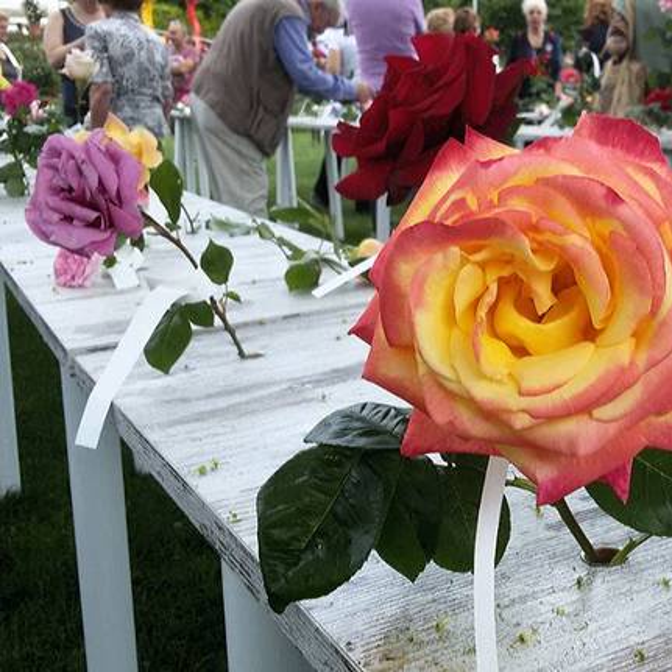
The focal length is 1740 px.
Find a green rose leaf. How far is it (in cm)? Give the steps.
Position in the image: (321, 519)
Opposite edges: (268, 601), (370, 451)
Size in pixels = sqrt((370 - 268)^2 + (601 - 451)^2) = 181 px
True size: about 7.1 cm
Distance = focal length * true size / size in pixels = 1740 * 7.1 / 181 = 68.3 cm
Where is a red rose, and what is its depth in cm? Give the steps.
Position in the image: (426, 113)
Opposite edges: (337, 187), (495, 53)
Size in pixels = sqrt((495 - 337)^2 + (187 - 53)^2) = 207 px
True size: about 10.3 cm
Distance = focal length * true size / size in pixels = 1740 * 10.3 / 207 = 86.6 cm
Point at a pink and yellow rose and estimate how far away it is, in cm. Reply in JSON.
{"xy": [554, 306], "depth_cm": 60.9}
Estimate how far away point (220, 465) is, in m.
0.916
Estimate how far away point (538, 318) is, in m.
0.611
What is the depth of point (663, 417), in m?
0.611
